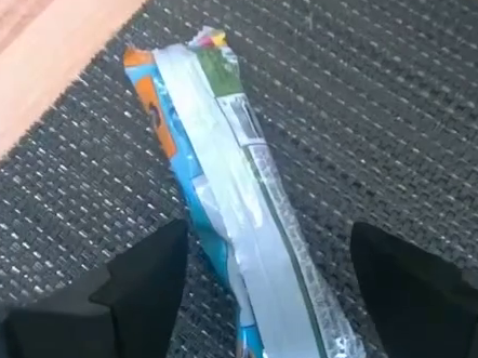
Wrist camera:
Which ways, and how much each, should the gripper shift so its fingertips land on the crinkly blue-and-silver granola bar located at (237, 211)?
Left 0.4 inches / up 0.7 inches / back 0.4 inches

